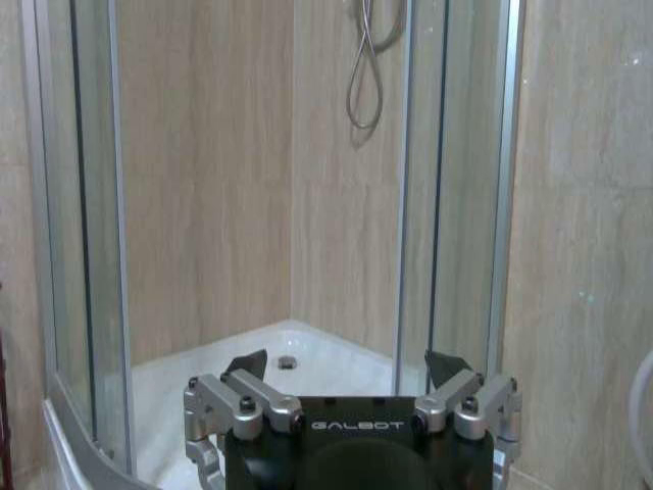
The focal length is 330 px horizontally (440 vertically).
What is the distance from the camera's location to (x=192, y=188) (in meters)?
1.128

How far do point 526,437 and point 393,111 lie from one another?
0.817m

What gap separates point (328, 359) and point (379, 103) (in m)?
0.701

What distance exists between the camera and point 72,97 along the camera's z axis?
58.5cm

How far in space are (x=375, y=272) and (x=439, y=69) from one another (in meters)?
0.665

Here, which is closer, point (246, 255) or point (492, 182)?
point (492, 182)

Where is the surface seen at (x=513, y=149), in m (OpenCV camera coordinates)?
(0.481, -0.199, 0.865)

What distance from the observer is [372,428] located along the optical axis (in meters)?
0.126

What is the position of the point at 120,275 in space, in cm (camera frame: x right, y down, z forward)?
(-36.8, 3.2, 57.4)

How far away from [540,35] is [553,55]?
0.170 feet

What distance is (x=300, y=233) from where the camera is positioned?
1.402 m

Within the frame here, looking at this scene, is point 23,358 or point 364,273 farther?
point 364,273

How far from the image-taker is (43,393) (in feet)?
2.794

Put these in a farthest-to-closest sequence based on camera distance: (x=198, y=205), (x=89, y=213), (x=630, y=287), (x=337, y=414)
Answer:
(x=198, y=205) → (x=630, y=287) → (x=89, y=213) → (x=337, y=414)

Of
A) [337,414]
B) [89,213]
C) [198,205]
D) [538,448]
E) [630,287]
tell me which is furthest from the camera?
[198,205]

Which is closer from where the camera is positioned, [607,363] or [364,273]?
[607,363]

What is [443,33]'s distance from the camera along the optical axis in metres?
0.564

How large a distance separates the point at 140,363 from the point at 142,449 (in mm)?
299

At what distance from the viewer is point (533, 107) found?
2.764ft

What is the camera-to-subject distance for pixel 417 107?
1.902 ft

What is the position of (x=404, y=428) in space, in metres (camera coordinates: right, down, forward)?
(0.028, 0.051, 0.126)

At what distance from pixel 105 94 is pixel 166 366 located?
0.737 metres

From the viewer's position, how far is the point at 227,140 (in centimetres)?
120.9
